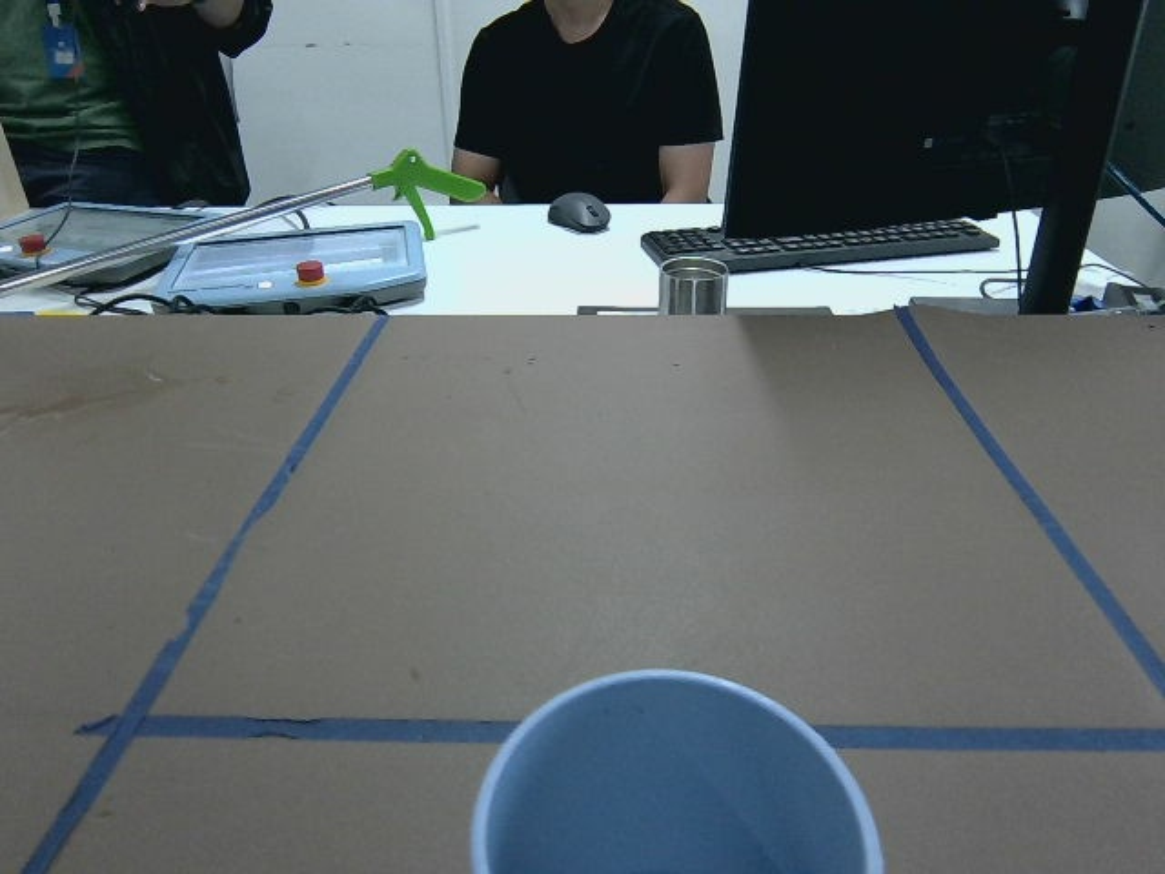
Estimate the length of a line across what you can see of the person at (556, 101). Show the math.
Real span ~ 47.7 cm
Opposite edges: (459, 101), (719, 101)
Span in pixels = 719 - 459 = 260 px
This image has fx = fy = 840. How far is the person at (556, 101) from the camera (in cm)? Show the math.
Depth = focal length * real span / span in pixels = 840 * 47.7 / 260 = 154.1 cm
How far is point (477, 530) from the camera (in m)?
0.42
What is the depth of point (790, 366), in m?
0.57
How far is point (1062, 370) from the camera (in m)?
0.56
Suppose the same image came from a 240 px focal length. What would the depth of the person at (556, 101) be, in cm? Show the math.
Depth = focal length * real span / span in pixels = 240 * 47.7 / 260 = 44.0 cm
